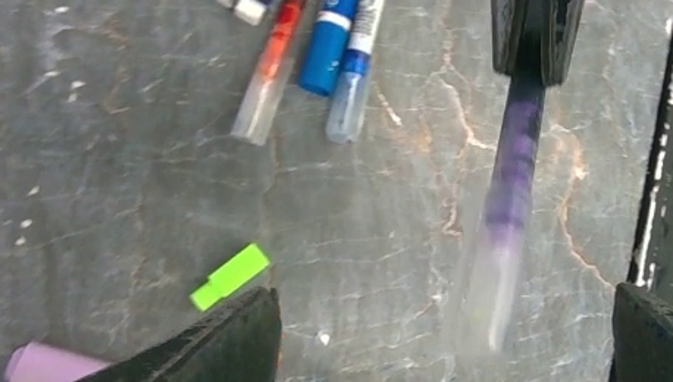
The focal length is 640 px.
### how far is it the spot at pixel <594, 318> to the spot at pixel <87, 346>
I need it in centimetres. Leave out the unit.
24.6

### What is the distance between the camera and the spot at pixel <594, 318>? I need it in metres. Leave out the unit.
0.327

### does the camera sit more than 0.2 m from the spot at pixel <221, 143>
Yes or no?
yes

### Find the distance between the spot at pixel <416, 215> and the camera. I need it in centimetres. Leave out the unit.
31.2

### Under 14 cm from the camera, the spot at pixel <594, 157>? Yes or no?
no

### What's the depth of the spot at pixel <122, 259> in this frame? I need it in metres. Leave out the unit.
0.287

